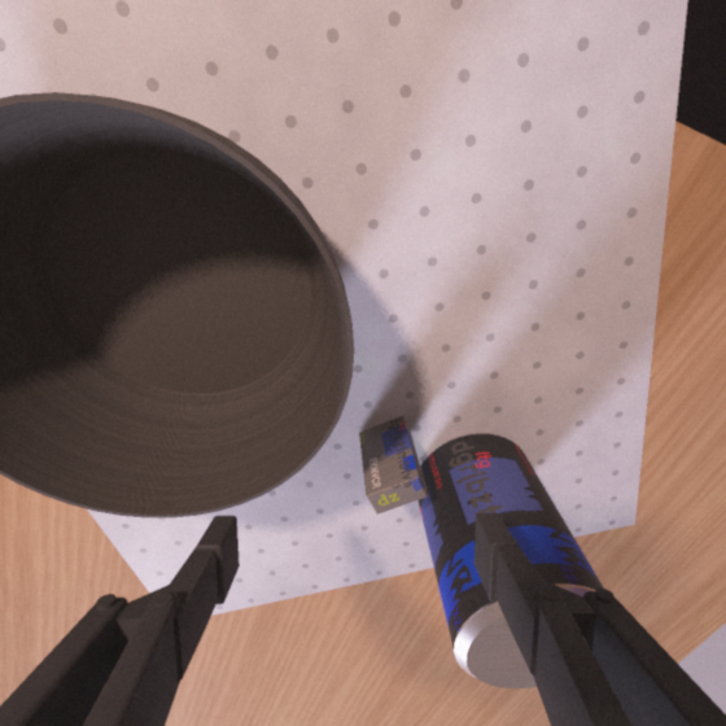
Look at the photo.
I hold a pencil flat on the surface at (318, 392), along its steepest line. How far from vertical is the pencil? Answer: 10°
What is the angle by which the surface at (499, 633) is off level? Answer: 0°
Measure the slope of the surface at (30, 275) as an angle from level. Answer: 65°
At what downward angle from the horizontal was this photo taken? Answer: 61°
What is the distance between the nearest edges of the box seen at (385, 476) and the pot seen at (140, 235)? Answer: 4.9cm
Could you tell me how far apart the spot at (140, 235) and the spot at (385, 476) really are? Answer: 16.4cm
